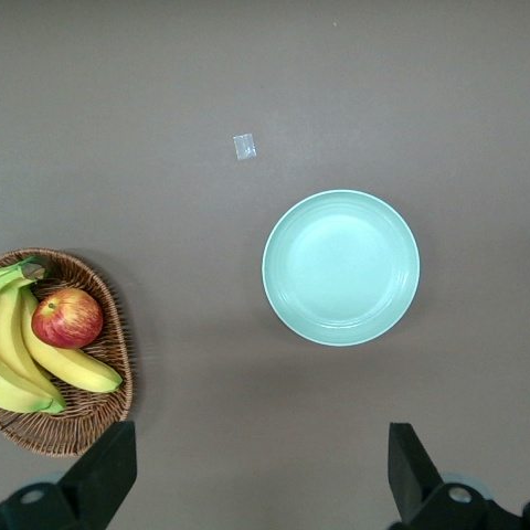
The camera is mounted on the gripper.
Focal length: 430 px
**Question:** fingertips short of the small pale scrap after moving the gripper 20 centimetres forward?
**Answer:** yes

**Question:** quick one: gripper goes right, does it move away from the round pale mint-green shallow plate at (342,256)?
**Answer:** no

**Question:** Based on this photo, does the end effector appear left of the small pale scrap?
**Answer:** no

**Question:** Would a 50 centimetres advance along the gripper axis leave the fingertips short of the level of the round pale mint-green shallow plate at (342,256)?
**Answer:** no

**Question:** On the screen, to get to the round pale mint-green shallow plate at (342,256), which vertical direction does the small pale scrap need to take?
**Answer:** down

